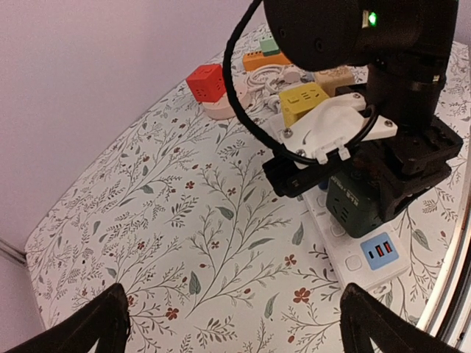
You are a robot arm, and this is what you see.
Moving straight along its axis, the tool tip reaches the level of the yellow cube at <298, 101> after 0.268 meters.
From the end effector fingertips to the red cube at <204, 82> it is 0.432 meters.
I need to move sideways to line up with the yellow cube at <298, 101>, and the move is 0.086 meters right.
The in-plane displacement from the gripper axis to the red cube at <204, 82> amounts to 0.056 meters left and 0.051 meters up.
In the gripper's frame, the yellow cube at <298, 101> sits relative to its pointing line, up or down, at 0.040 meters up.
